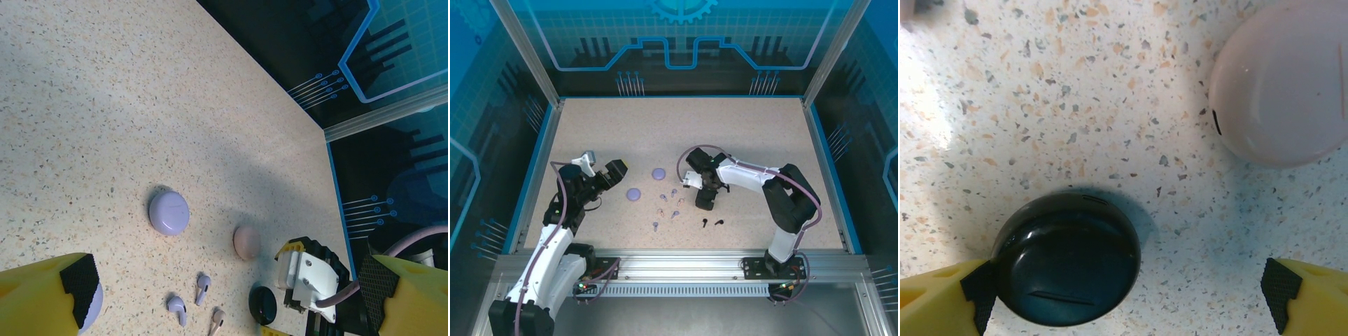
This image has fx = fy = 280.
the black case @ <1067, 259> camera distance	0.084 metres.
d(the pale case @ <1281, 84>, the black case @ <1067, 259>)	0.080 metres.
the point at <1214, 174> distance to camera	0.102 metres.
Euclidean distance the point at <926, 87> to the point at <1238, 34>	0.090 metres.
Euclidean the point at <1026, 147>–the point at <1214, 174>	0.067 metres.
